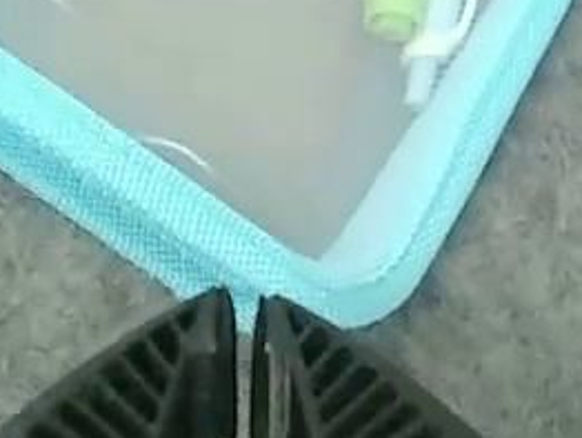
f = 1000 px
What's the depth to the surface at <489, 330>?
8.3 in
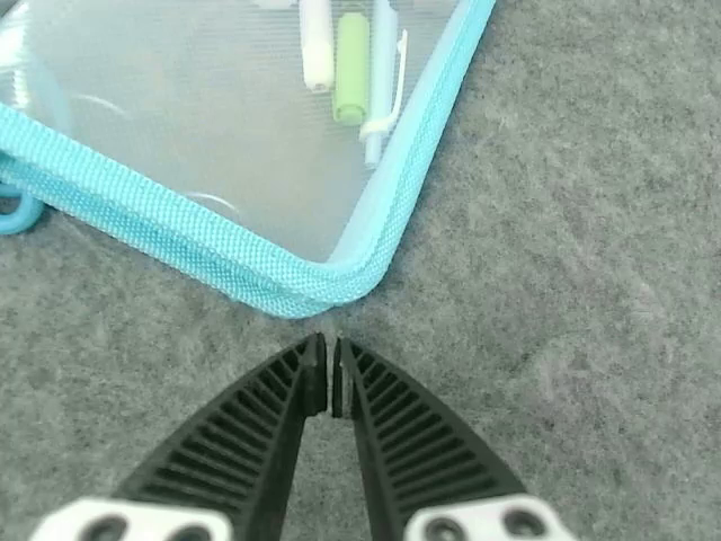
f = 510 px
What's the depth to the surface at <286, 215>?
6.6 in
